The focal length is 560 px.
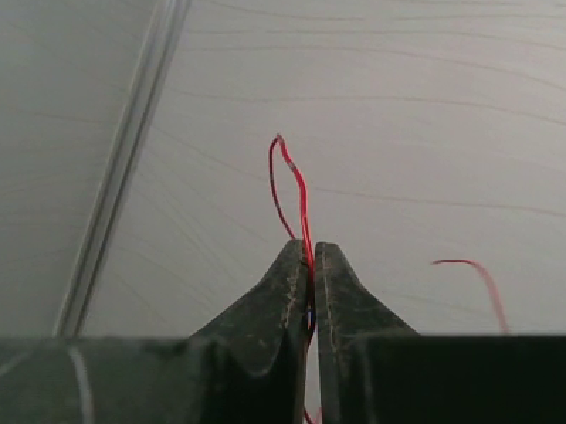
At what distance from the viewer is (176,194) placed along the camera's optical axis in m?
0.82

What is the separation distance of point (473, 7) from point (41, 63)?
0.52m

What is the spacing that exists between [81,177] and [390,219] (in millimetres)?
460

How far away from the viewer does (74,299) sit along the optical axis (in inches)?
35.54

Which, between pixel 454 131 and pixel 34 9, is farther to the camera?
pixel 34 9

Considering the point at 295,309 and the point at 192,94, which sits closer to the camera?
the point at 295,309

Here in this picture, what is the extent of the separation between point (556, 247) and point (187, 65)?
545 mm

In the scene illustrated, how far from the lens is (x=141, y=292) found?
2.827 ft

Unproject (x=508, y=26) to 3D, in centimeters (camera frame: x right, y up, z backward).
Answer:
(23.7, 19.6, -56.2)

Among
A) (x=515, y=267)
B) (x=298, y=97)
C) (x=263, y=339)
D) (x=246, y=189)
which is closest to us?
(x=263, y=339)

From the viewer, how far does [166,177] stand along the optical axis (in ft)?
2.72

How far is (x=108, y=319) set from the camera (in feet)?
2.96

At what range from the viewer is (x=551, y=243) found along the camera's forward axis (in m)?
0.55

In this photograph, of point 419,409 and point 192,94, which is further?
point 192,94

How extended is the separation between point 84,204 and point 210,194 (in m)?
0.21

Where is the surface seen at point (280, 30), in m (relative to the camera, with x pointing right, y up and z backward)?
(-0.003, 0.237, -0.716)

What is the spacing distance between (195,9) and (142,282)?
41.2cm

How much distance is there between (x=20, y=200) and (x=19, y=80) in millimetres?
166

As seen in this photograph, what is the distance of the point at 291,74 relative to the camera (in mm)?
708

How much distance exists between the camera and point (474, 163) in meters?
0.58

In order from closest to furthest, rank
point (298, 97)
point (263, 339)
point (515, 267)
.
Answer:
point (263, 339)
point (515, 267)
point (298, 97)

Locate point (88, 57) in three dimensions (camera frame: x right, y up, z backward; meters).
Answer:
(-0.258, 0.206, -0.745)

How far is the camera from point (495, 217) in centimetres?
57.5
